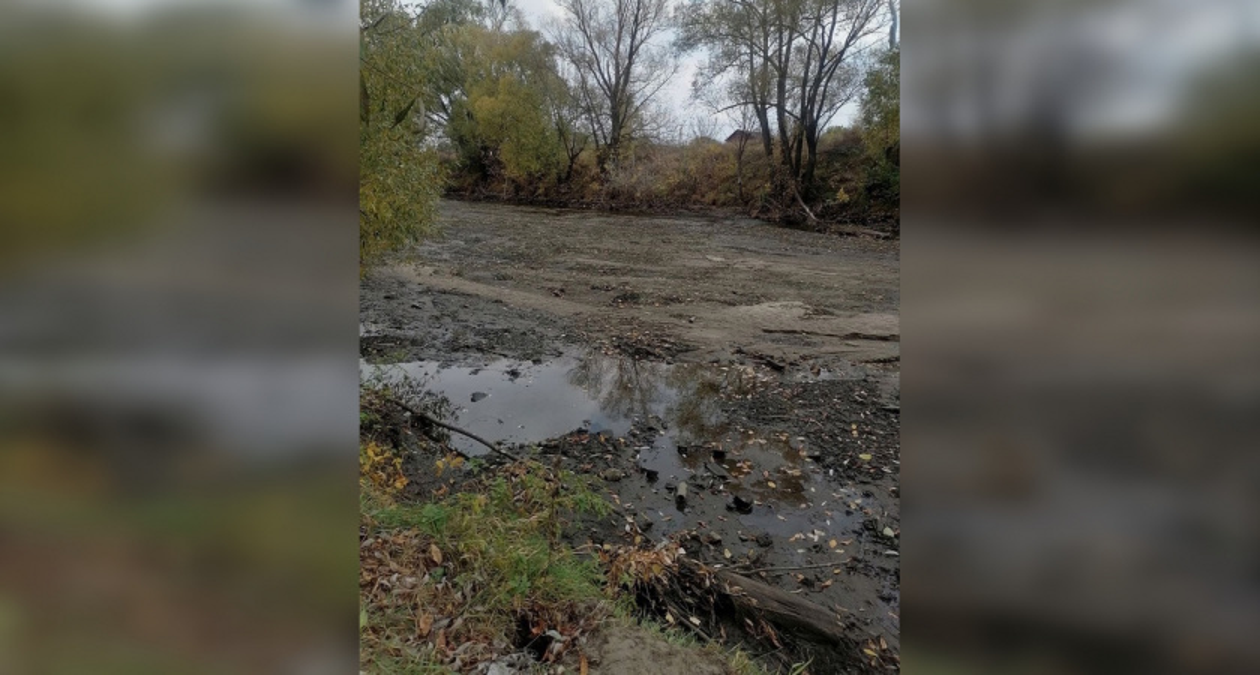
Range to the driftwood log?
About 4.57 m.
Not the length, the width: how wide is the driftwood log?
About 0.20 m.
